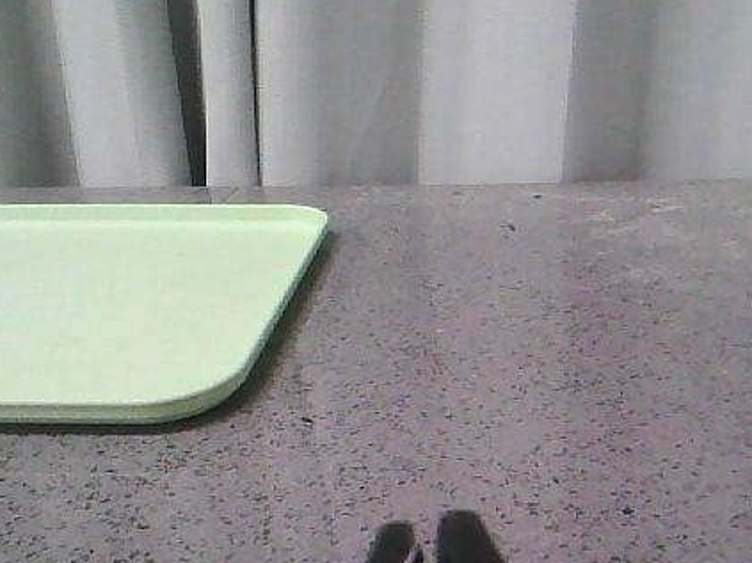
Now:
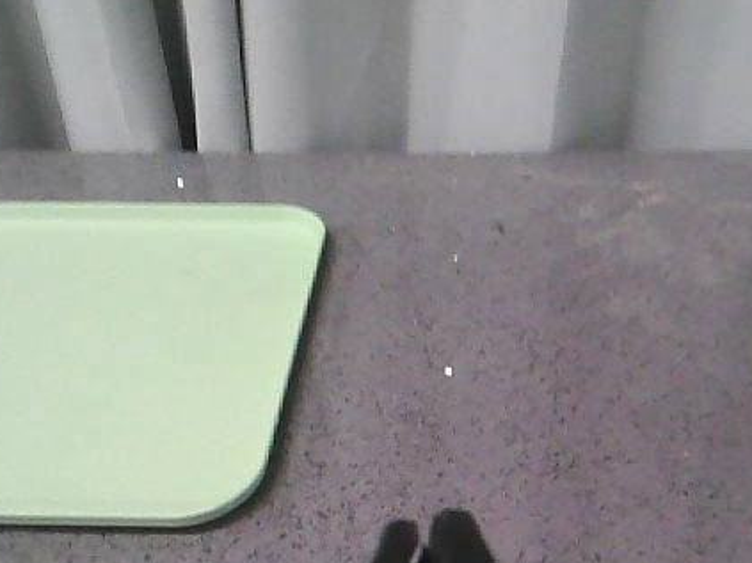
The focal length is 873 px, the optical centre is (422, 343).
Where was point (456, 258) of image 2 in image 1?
[464, 246]
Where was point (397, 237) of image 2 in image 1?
[403, 233]
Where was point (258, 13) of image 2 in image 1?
[272, 45]
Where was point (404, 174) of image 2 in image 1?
[412, 198]
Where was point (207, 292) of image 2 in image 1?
[200, 266]
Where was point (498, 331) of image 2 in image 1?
[509, 291]
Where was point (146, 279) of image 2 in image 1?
[138, 259]
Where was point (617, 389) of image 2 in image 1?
[642, 329]
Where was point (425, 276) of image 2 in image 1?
[432, 257]
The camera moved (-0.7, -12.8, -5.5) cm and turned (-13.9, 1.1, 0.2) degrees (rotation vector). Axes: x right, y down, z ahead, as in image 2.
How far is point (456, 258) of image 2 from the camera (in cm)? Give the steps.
Same point in image 1: (464, 246)
Lens distortion: small
Corrected for the turn = (464, 246) rotated by (13.9, -1.1, -0.2) degrees = (448, 21)
Parallax in y = 21 - 258 = -237 px
Pixels from centre = 21 - 343 = -322 px
Depth = (focal length * move down - pixels from centre * move ahead) / parallax = (873 * (-12.8) - (-322) * (-5.5)) / (-237) = (-11174.4 - 1771) / (-237) = -12945.4 / (-237) = 54.6 cm
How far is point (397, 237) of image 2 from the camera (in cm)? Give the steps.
Same point in image 1: (403, 233)
Lens distortion: small
Corrected for the turn = (403, 233) rotated by (13.9, -1.1, -0.2) degrees = (384, 6)
Parallax in y = 6 - 237 = -231 px
Pixels from centre = 6 - 343 = -337 px
Depth = (focal length * move down - pixels from centre * move ahead) / parallax = (873 * (-12.8) - (-337) * (-5.5)) / (-231) = (-11174.4 - 1853.5) / (-231) = -13027.9 / (-231) = 56.4 cm
